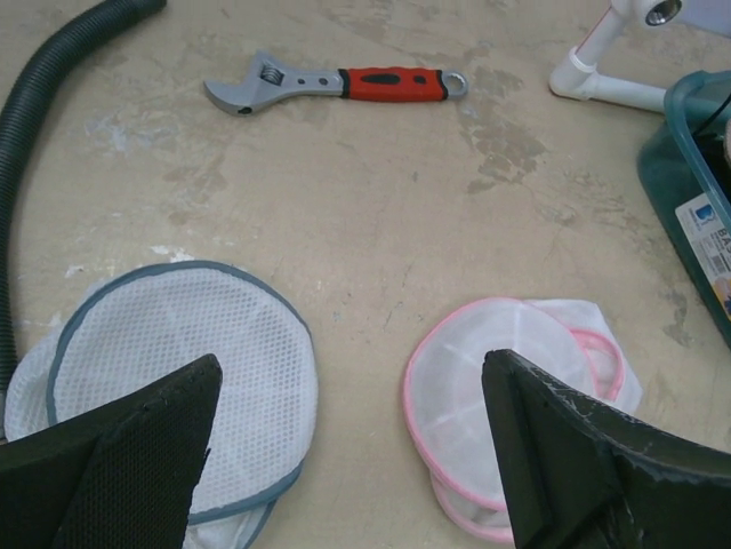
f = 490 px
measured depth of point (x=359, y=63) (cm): 48.8
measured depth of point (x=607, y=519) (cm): 8.2
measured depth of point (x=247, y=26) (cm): 47.0
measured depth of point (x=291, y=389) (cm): 33.2
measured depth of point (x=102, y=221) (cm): 37.2
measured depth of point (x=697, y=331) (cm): 47.3
